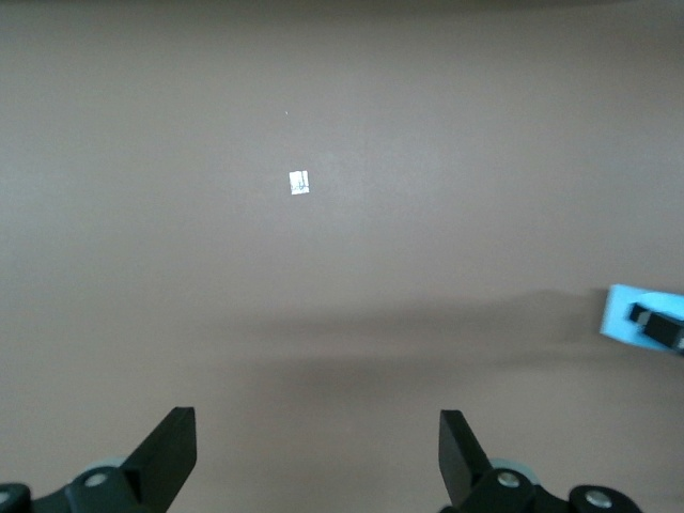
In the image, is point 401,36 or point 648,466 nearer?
point 401,36

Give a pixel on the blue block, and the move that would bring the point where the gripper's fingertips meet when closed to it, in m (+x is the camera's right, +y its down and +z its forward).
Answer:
(620, 311), offset (0.361, 0.002, 0.360)

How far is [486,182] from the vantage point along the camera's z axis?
540 millimetres

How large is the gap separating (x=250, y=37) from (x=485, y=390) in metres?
0.563

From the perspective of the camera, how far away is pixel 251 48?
1.746ft

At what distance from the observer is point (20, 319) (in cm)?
57.4

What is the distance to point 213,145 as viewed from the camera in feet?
1.790

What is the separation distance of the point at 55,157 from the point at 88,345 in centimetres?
26.1

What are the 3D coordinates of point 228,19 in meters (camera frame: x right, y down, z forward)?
(-0.151, -0.311, 0.529)

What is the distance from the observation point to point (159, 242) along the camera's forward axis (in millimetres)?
559

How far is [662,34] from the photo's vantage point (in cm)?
51.7

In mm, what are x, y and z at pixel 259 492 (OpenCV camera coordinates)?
(-123, 331, 588)

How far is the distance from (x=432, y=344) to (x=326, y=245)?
0.197 meters

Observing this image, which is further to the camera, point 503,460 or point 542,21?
point 503,460

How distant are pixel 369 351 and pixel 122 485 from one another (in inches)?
18.75

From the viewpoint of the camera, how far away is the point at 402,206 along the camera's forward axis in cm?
54.7

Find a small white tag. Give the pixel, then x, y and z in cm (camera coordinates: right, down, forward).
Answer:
[299, 183], at (-6.0, -10.3, 54.7)

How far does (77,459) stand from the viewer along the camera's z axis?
23.20 inches
